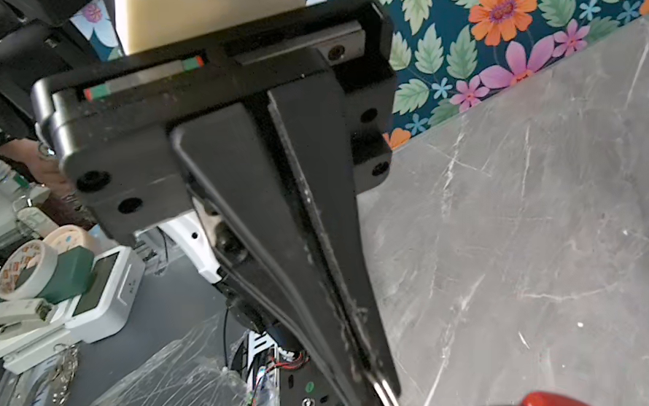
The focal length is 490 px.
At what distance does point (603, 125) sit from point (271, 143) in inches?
21.57

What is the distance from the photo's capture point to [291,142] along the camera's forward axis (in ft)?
0.42

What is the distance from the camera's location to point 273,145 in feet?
0.44

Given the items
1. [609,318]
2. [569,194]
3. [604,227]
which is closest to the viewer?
[609,318]

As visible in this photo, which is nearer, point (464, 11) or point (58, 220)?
point (464, 11)

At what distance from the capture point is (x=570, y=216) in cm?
49.4

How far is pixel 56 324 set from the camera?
0.77 meters

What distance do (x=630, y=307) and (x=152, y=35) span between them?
433 mm

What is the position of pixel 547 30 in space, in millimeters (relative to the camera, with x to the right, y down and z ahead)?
(349, -251, 723)

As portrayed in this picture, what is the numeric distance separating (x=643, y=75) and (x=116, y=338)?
792 millimetres

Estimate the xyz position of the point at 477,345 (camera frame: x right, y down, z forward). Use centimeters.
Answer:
(14.8, 12.7, 45.7)

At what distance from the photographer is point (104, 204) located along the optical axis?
14.7 cm

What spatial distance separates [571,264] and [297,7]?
41.6 centimetres

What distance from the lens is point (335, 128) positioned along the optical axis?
0.13 m

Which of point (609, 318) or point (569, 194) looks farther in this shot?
point (569, 194)

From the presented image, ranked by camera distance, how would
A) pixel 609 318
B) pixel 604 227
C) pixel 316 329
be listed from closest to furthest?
pixel 316 329 < pixel 609 318 < pixel 604 227

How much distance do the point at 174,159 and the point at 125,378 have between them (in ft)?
2.07

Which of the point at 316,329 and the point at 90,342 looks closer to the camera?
the point at 316,329

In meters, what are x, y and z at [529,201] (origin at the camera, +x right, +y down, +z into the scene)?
(0.236, -0.002, 0.535)

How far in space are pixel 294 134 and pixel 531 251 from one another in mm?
433

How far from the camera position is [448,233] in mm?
569

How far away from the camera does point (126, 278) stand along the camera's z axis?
802 mm

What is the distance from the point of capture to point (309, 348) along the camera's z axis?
13.1 centimetres
